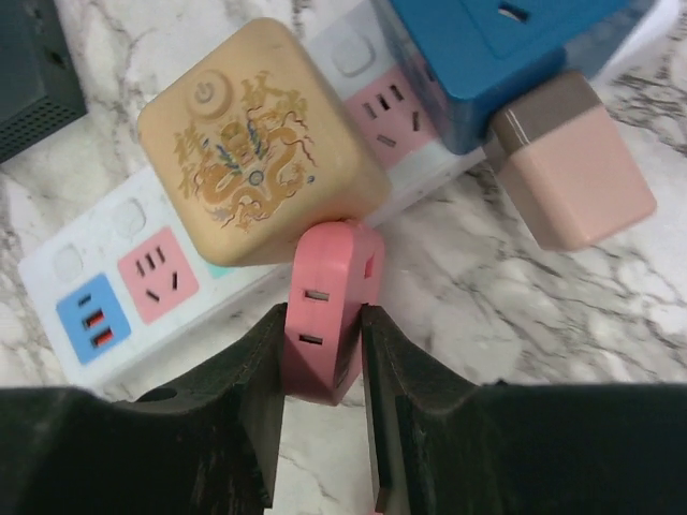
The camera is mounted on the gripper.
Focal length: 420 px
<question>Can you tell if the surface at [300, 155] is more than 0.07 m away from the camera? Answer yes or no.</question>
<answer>Yes.</answer>
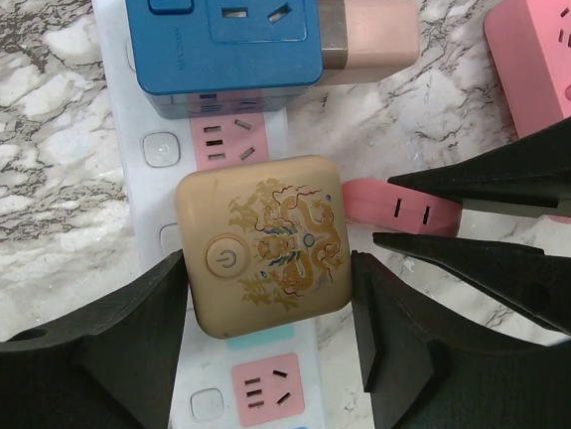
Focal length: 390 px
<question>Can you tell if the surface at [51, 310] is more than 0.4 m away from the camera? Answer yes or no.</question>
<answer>No.</answer>
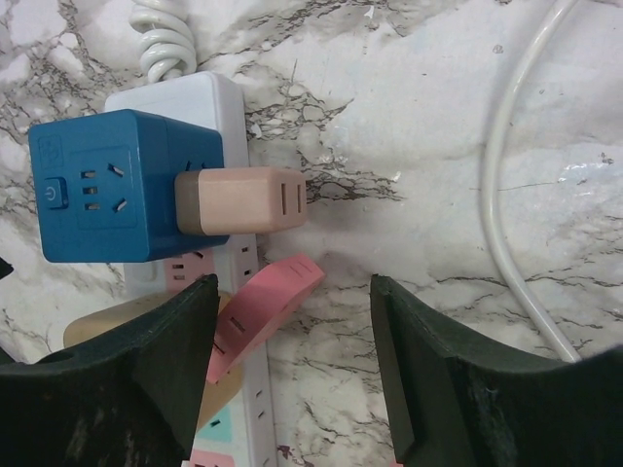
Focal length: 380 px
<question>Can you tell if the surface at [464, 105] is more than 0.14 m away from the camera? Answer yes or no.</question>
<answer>Yes.</answer>
